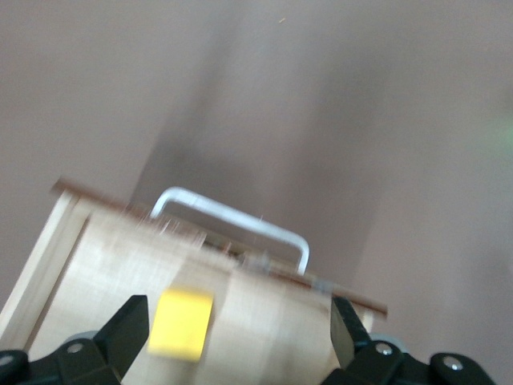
Prompt: Give the lateral move that would center the gripper on the yellow block @ (182, 324). A rough figure will do.
Response: Left: 6 centimetres

Prompt: Compute the distance along the gripper's forward axis from the finger tips to the yellow block @ (182, 324). A rough figure will do.
Response: Roughly 11 centimetres

